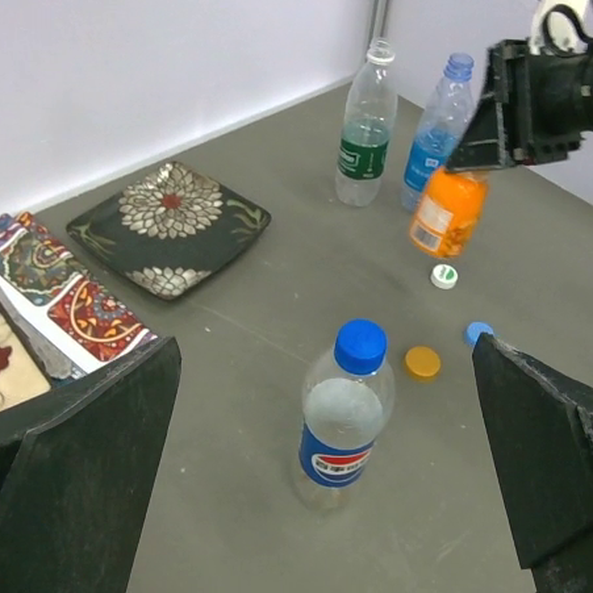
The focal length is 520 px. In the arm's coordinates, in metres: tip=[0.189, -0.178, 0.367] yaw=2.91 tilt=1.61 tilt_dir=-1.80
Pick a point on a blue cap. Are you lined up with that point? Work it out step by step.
Blue cap: pixel (362, 341)
Spot straight below the gripper: below the image
Gap right in the image ≈ 0.030 m
Gap up in the image ≈ 0.090 m
Image right, in the arm's axes = (cos(yaw), sin(yaw)) = (cos(2.91), sin(2.91)) = (-0.973, 0.230)
Image up, in the arm's axes = (-sin(yaw), cos(yaw)) = (-0.230, -0.973)
Move = gap right × image right + gap up × image up = 0.030 × (-0.973, 0.230) + 0.090 × (-0.230, -0.973) = (-0.050, -0.081) m
Target = tip + move = (0.189, -0.178) + (-0.050, -0.081) = (0.139, -0.259) m
Length of the move = √((-0.050)² + (-0.081)²) = 0.095 m
Lined up (within 0.02 m)? 0.095 ≥ 0.02, so no
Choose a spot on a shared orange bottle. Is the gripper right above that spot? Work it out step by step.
Shared orange bottle: pixel (450, 208)
Spot straight below the gripper: below the image
Gap right in the image ≈ 0.136 m
Gap up in the image ≈ 0.306 m
Image right, in the arm's axes = (cos(yaw), sin(yaw)) = (cos(2.91), sin(2.91)) = (-0.973, 0.230)
Image up, in the arm's axes = (-sin(yaw), cos(yaw)) = (-0.230, -0.973)
Move = gap right × image right + gap up × image up = 0.136 × (-0.973, 0.230) + 0.306 × (-0.230, -0.973) = (-0.203, -0.266) m
Target = tip + move = (0.189, -0.178) + (-0.203, -0.266) = (-0.014, -0.444) m
Length of the move = √((-0.203)² + (-0.266)²) = 0.335 m
Lined up (within 0.02 m)? 0.335 ≥ 0.02, so no
